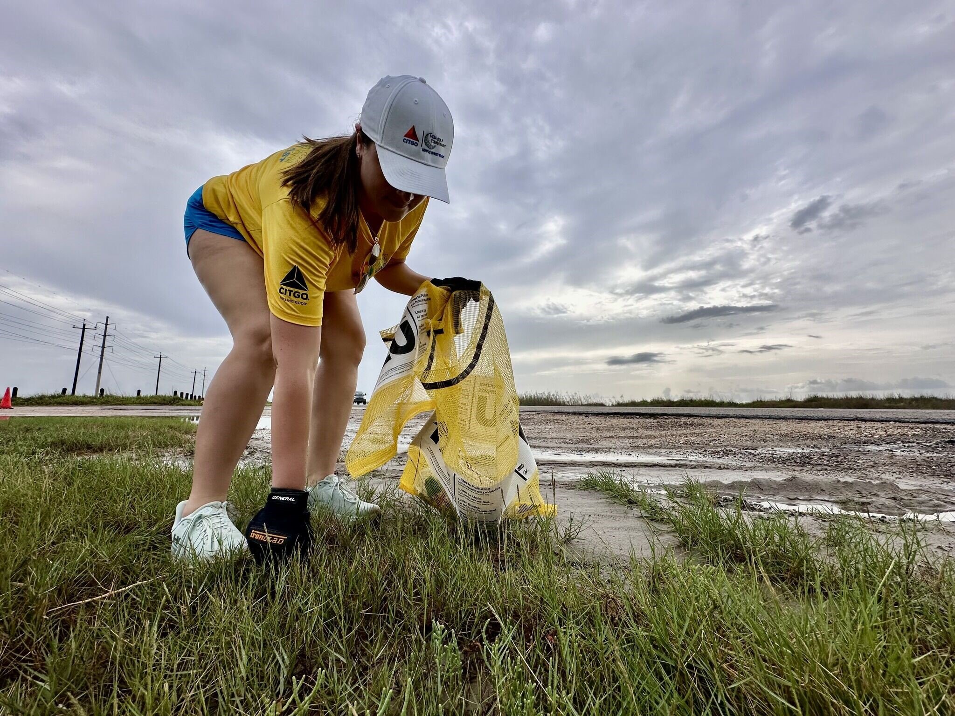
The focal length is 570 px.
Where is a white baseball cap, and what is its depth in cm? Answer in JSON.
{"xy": [410, 134], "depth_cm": 122.7}
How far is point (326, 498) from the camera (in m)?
1.538
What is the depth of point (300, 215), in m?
1.213
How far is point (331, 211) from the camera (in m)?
1.222
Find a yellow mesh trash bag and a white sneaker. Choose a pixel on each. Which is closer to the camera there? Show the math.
Yellow mesh trash bag: pixel (461, 406), depth: about 132.1 cm
White sneaker: pixel (205, 533), depth: about 116.0 cm
Compare the depths: 116.0 < 132.1
Closer: white sneaker
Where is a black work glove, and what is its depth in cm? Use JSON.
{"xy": [280, 526], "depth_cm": 112.0}
